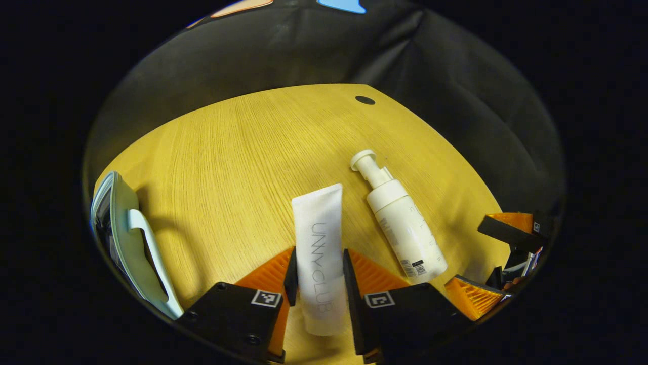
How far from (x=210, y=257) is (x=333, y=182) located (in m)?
0.186

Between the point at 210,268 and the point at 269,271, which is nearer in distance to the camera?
the point at 269,271

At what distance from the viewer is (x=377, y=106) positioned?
38.0 centimetres

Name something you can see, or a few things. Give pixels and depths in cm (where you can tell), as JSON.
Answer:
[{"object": "wooden table", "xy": [228, 162], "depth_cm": 20.7}, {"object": "pale suitcase", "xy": [126, 243]}, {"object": "white pump bottle", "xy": [402, 225], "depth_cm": 14.6}, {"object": "white tube", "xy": [319, 253], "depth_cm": 12.6}]

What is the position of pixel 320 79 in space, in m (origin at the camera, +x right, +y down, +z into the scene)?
(-0.012, -0.360, 0.391)

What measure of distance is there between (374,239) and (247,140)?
0.251 m

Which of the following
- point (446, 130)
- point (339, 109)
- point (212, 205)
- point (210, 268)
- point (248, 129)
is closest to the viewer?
point (210, 268)

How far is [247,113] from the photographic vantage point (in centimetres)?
28.0

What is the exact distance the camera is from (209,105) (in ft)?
0.916

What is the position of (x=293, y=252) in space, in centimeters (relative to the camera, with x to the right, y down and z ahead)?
(-2.8, 6.9, 13.3)

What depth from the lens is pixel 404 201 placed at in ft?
0.511

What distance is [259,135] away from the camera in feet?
0.810

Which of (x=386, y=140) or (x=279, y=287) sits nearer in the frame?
(x=279, y=287)

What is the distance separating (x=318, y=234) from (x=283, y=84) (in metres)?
0.434

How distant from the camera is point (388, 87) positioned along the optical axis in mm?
514

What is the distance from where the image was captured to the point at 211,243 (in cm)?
13.8

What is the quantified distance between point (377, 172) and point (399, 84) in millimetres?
615

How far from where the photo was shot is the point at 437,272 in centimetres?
11.6
